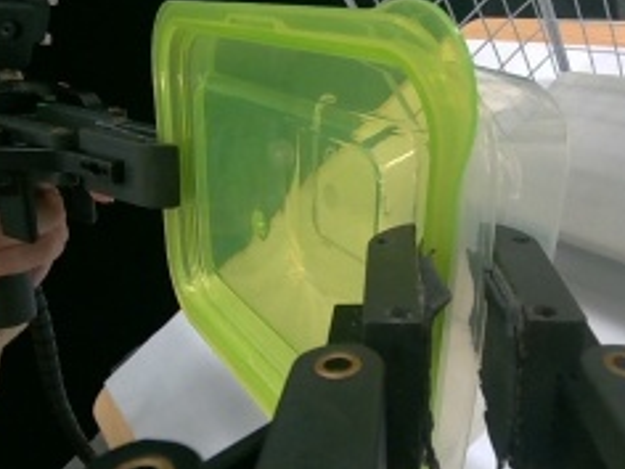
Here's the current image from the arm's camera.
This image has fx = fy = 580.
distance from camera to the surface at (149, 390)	50.3 cm
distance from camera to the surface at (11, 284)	29.6 cm
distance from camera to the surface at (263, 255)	20.1 cm
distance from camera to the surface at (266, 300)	20.7 cm
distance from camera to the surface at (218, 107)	19.7 cm
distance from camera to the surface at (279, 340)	20.8 cm
